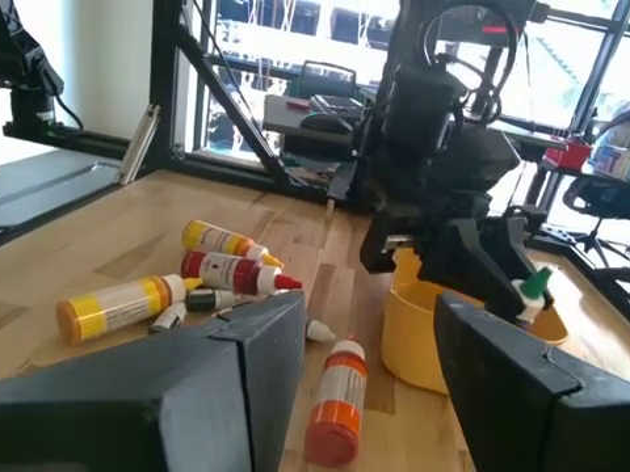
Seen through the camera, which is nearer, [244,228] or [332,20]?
[244,228]

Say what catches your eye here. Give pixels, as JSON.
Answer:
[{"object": "orange bowl", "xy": [425, 329]}]

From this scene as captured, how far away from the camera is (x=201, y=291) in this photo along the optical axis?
0.396 meters

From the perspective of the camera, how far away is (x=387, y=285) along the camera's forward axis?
50.8cm

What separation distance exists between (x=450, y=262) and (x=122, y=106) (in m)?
2.877

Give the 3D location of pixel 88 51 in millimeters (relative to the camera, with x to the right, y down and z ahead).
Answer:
(-1374, -1121, 2637)

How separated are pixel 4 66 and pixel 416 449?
32.43 inches

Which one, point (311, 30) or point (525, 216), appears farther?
point (311, 30)

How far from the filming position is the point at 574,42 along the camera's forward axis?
10.138ft

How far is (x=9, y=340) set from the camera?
0.325 metres

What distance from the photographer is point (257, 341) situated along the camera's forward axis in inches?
2.86

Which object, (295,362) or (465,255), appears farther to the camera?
(465,255)

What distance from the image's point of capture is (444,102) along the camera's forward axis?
1.136 feet

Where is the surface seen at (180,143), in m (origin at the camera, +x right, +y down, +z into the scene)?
(-0.232, -0.160, 0.748)

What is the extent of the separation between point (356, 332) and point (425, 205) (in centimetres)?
14.4

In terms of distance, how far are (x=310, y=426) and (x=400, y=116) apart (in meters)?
0.254

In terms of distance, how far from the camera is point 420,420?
1.049 ft

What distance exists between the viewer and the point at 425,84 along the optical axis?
0.346 metres
